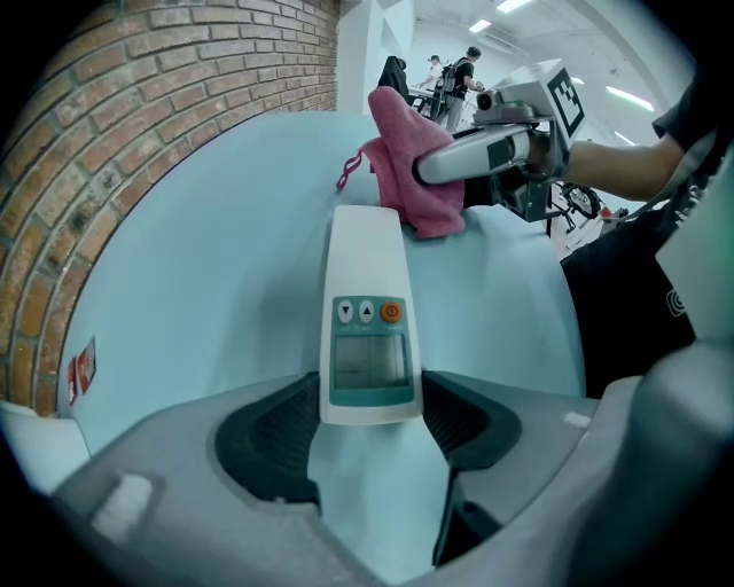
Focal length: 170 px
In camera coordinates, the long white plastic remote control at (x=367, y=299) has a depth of 10.0 cm.
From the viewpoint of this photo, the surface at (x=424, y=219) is 13.8 cm away.
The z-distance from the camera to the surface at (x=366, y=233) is 12.7 cm.
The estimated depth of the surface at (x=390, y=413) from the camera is 7.4 cm.
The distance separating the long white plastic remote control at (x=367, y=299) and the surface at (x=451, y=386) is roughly 6.2 cm.
